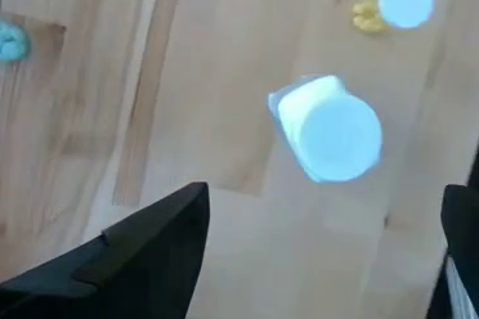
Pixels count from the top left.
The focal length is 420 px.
### Ignoring the half of the frame that the larger white bottle at <325, 129> is missing from, which half remains to look at, left or right? Answer in JSON.
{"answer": "right"}

### Suppose a robot drags the yellow bottle at <394, 5> a little to the left. Relative to the image, is that away from the centre or toward the centre? Answer in JSON.
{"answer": "toward the centre"}

